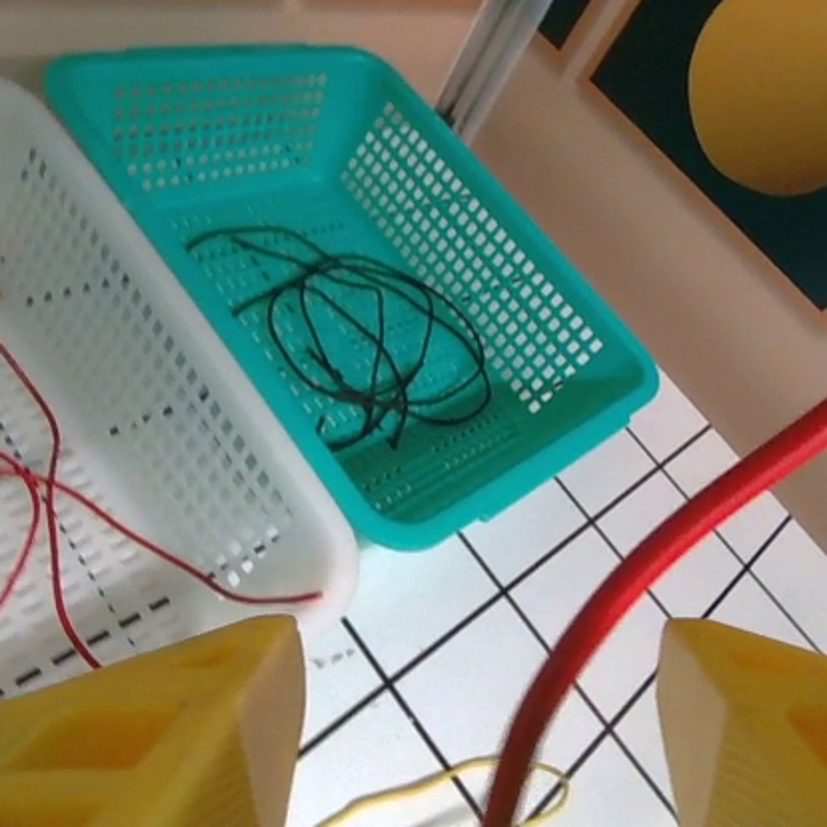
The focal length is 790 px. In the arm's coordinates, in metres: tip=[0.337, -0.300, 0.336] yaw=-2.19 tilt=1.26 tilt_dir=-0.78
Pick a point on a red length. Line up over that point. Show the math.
Red length: at (774, 464)
Spot straight below the gripper: (479, 655)
Gap right in the picture ≈ 0.006 m
Gap up in the picture ≈ 0.000 m
Picture right, in the arm's axes = (cos(yaw), sin(yaw)) = (cos(-2.19), sin(-2.19)) = (-0.580, -0.814)
Picture up, in the arm's axes = (-sin(yaw), cos(yaw)) = (0.814, -0.580)
Move = gap right * picture right + gap up * picture up = 0.006 * (-0.580, -0.814) + 0.000 * (0.814, -0.580) = (-0.003, -0.005) m
Goal = tip + move = (0.337, -0.300) + (-0.003, -0.005) = (0.334, -0.305) m
Distance to move = sqrt((-0.003)^2 + (-0.005)^2) = 0.006 m
Lined up already (within 0.02 m)? 0.006 < 0.02, so yes
